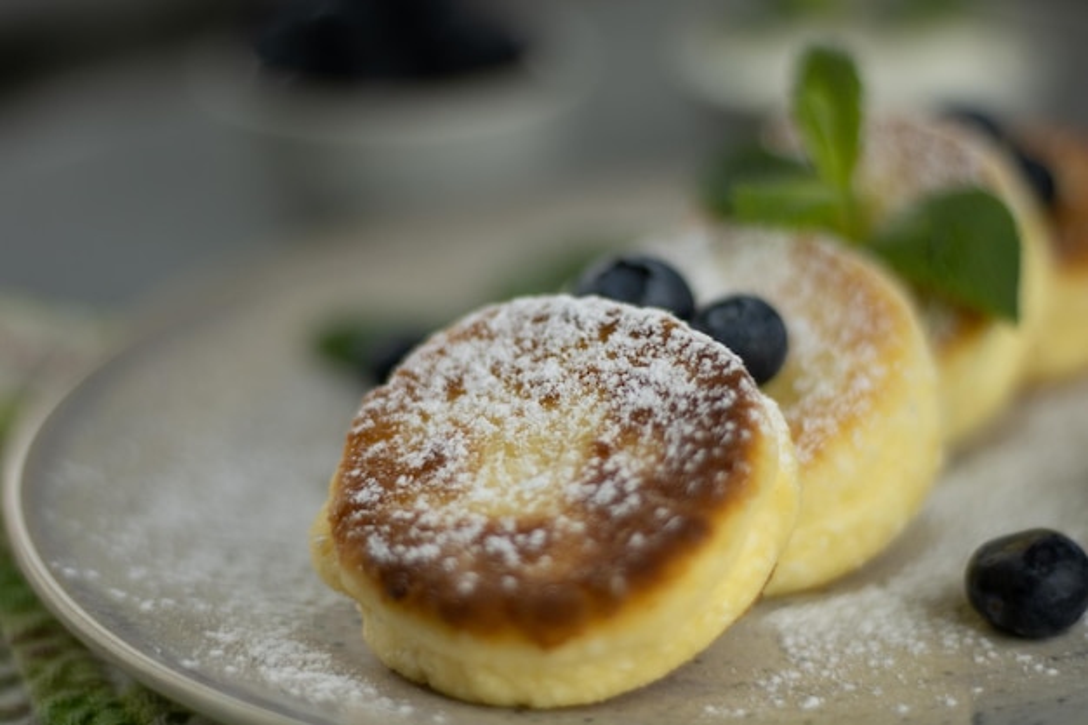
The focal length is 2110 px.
I want to know how far the pancake at pixel (558, 501) is from the mint sprig at pixel (833, 200). (Unit: mm) Tell me briefly.
=> 98 millimetres or so.
How far does the camera sit from the blueberry at pixel (640, 284)? (Unit: mm) Tell me briefly.
=> Close to 315 millimetres.
Find which of the pancake at pixel (558, 501) and the green leaf at pixel (958, 249) lies farther from the camera. Answer in a sentence.
=> It's the green leaf.
Estimate depth: the mint sprig. (Unit: mm) Answer in a sentence.
=> I'd estimate 346 millimetres.
Can you estimate how far the green leaf at pixel (958, 249) is from the blueberry at pixel (640, 284)? (Unit: mm) Tell me briefly.
=> Just about 54 millimetres.
Relative to the camera, is the surface at (689, 447) nearer than the surface at (977, 199)? Write 1 for yes and 0 for no.
=> 1
